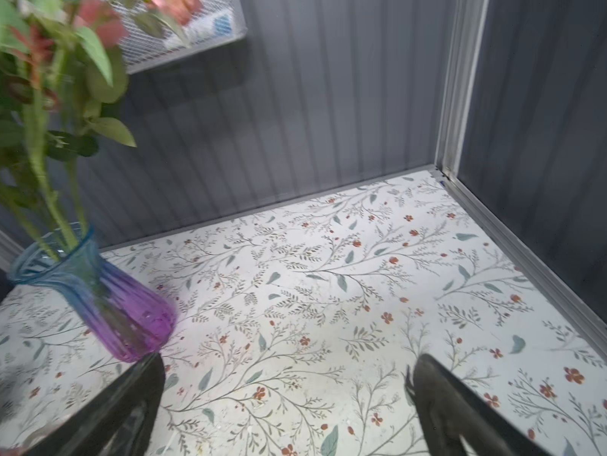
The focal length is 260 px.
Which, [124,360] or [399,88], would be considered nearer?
[124,360]

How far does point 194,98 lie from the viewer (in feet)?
1.666

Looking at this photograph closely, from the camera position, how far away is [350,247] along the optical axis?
0.506m

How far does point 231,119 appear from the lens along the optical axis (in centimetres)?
54.4

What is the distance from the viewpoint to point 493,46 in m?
0.446

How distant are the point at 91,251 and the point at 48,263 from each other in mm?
70

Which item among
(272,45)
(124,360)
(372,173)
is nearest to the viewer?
(124,360)

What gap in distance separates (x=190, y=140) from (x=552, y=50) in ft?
2.042

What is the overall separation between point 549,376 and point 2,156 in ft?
2.165

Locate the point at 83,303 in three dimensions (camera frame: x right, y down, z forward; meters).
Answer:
(-0.302, 0.097, 0.333)

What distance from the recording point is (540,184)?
42.1 centimetres

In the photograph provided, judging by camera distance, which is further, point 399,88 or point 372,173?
point 372,173

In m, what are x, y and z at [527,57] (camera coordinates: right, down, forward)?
(0.328, -0.235, 0.392)

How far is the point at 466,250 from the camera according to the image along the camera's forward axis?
449 mm

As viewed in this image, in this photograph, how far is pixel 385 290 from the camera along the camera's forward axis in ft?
1.402

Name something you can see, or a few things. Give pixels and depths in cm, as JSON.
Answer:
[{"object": "blue-and-purple vase", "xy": [110, 300], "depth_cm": 35.6}]

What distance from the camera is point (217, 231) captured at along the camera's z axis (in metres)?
0.629

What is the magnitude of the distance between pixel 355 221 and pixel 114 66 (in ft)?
1.486
